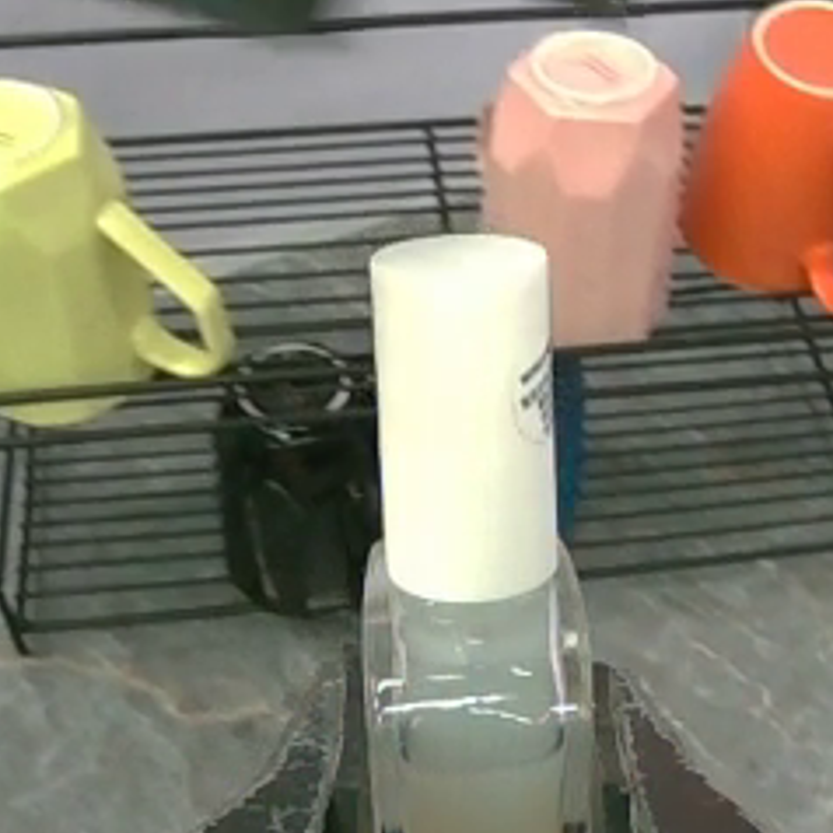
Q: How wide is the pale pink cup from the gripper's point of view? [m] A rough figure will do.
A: ~0.07 m
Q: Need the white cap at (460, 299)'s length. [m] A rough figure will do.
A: ~0.03 m
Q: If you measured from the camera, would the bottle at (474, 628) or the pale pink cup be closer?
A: The bottle
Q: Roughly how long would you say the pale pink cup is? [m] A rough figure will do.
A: ~0.12 m
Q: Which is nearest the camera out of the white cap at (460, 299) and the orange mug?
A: The white cap
